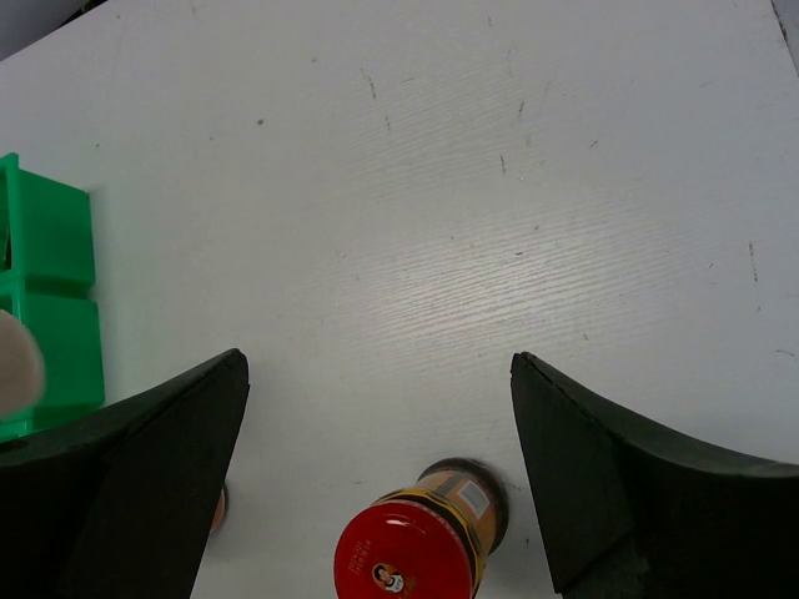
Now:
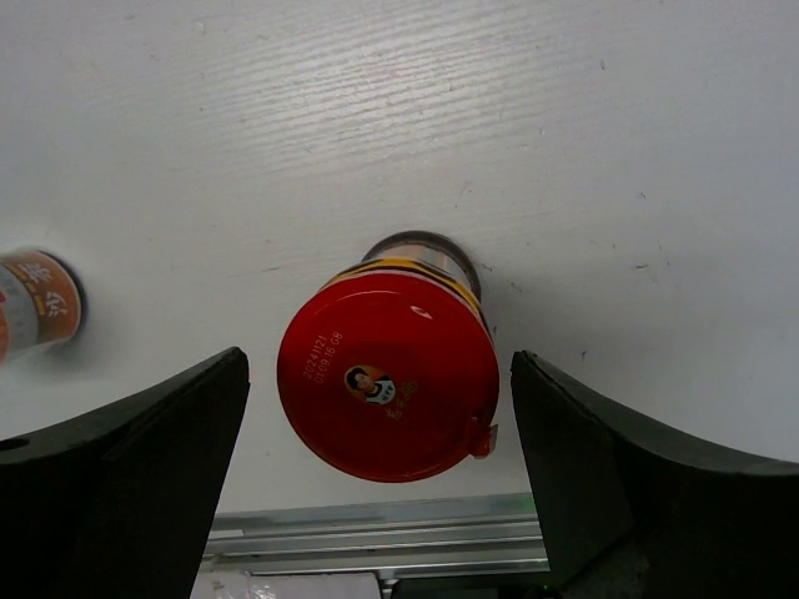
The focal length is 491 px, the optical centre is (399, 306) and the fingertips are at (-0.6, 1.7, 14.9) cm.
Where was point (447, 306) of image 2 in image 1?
[438, 528]
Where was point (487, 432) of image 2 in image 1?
out of view
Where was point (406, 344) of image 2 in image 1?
[410, 551]
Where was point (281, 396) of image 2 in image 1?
[335, 582]
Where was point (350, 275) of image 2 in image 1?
[380, 502]
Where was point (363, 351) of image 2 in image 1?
[384, 554]
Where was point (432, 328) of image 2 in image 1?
[427, 542]
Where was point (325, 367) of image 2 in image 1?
[361, 563]
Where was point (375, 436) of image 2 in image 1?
out of view
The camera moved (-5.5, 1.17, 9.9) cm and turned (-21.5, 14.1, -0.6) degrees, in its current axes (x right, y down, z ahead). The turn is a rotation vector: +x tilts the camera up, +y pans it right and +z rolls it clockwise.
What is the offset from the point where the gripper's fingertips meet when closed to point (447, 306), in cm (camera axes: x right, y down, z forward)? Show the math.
In image 1: (438, 528)
Lens distortion: small
Without the rotation = (438, 528) rotated by (21.5, -14.1, 0.6) degrees = (316, 330)
Shift in x = 316 - 447 = -131 px
Pixels from centre = 316 - 399 = -83 px
Depth = (focal length * move right - pixels from centre * move ahead) / shift = (491 * (-5.5) - (-83) * 9.9) / (-131) = (-2700.5 - (-821.7)) / (-131) = -1878.8 / (-131) = 14.3 cm
Right of the camera = (x - centre x) * depth / focal length = (447 - 399) * 14.3 / 491 = 1.4 cm
Down from the camera = (y - centre y) * depth / focal length = (306 - 306) * 14.3 / 491 = 0.0 cm
Offset = (right, down, depth) - fingertips = (1.4, 0.0, 14.3) - (-0.6, 1.7, 14.9) = (2.0, -1.7, -0.6) cm
Between the fingers? maybe
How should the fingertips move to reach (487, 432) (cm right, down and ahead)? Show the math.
In image 1: out of view, so can't triangulate
Depth: about 14.0 cm
Right of the camera = (x - centre x) * depth / focal length = (487 - 399) * 14.0 / 491 = 2.5 cm
Down from the camera = (y - centre y) * depth / focal length = (432 - 306) * 14.0 / 491 = 3.6 cm
Offset = (right, down, depth) - fingertips = (2.5, 3.6, 14.0) - (-0.6, 1.7, 14.9) = (3.1, 1.9, -0.9) cm
Between the fingers? maybe
